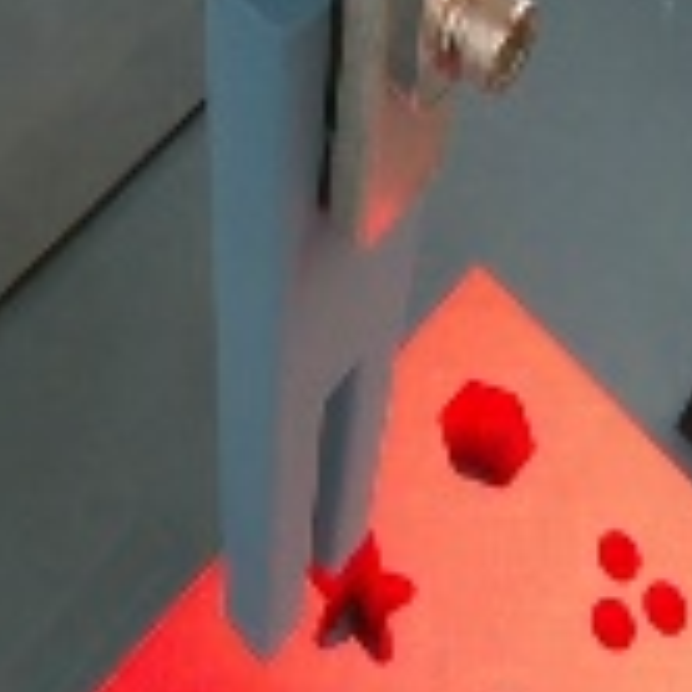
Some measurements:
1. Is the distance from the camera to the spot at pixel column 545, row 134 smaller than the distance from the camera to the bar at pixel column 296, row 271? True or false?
false
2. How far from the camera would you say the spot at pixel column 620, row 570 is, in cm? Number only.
36.7
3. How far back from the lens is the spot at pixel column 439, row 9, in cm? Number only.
11.2
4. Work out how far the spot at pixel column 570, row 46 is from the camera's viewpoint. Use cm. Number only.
52.5
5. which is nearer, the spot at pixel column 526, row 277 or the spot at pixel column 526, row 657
spot at pixel column 526, row 657
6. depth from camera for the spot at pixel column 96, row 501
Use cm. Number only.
40.0
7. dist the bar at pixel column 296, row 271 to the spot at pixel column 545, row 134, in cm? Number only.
37.2
